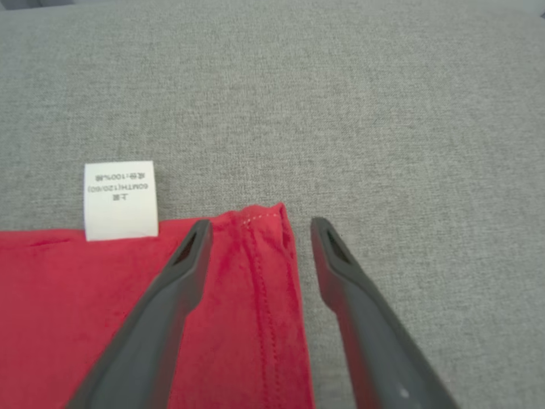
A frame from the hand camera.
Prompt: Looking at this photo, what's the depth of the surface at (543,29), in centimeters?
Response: 21.4 cm

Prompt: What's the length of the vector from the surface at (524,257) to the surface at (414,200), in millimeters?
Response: 60 mm

